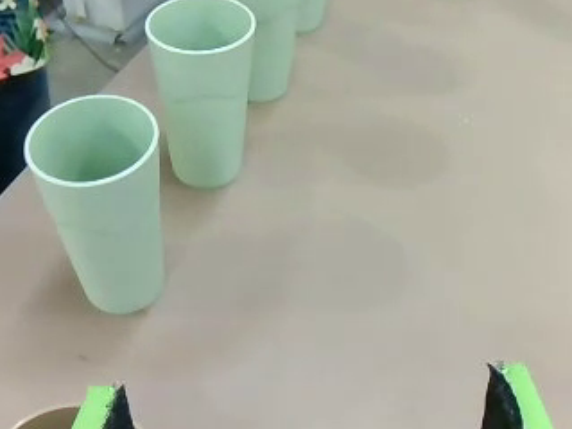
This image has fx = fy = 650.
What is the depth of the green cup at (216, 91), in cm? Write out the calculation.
Physical size ≈ 7.3 cm
Edges: (160, 91), (248, 91)
Apparent size = 248 − 160 = 88 px
Distance from the camera = focal length × physical size / apparent size = 650 × 7.3 / 88 = 53.9 cm
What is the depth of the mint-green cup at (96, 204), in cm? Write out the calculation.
Physical size ≈ 7.8 cm
Edges: (47, 207), (160, 202)
Apparent size = √((160 − 47)² + (207 − 202)²) = 113 px
Distance from the camera = focal length × physical size / apparent size = 650 × 7.8 / 113 = 44.9 cm
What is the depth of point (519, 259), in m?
0.557
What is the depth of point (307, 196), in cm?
60.3
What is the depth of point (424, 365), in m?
0.484
